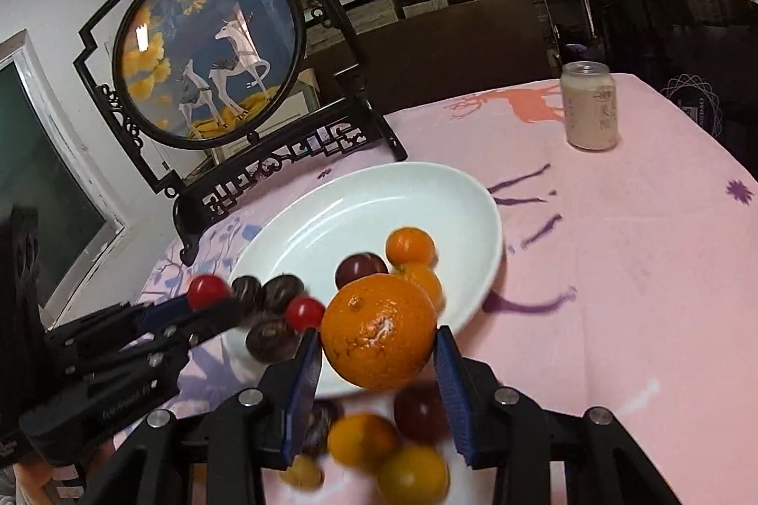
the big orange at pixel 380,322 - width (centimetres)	4.1
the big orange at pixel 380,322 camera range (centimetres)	10.7
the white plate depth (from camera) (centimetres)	35.0
